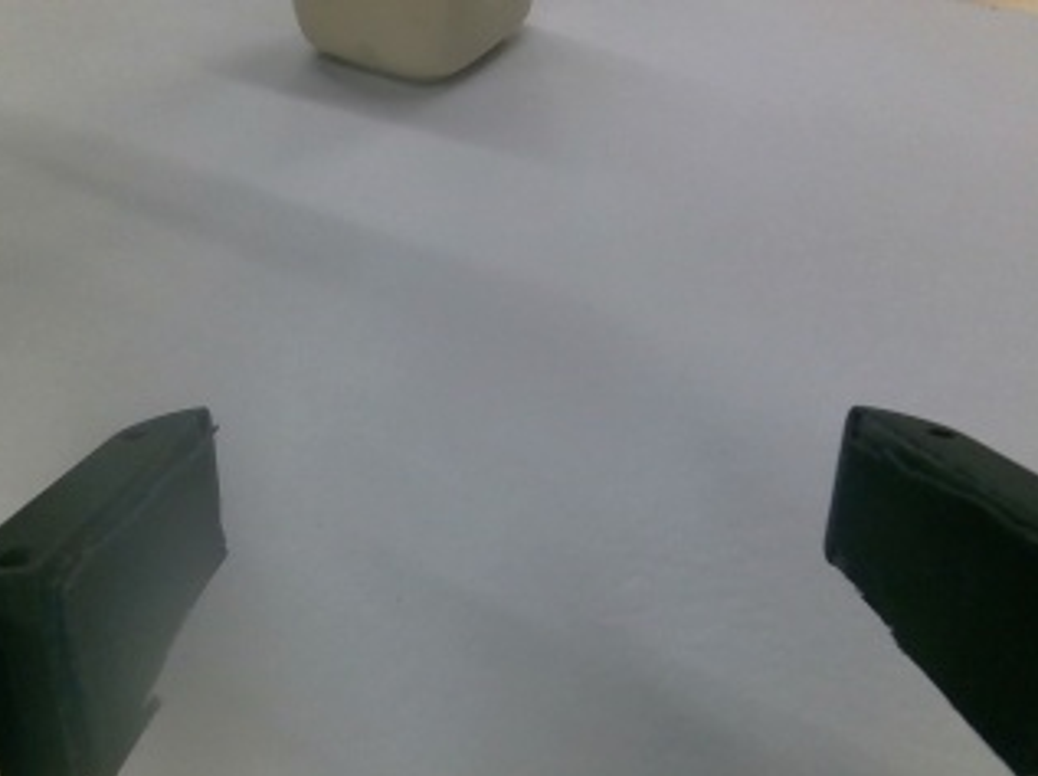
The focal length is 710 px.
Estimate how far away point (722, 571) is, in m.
0.145
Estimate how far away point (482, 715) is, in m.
0.129
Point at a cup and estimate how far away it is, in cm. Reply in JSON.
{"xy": [410, 34], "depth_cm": 25.8}
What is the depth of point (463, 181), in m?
0.236
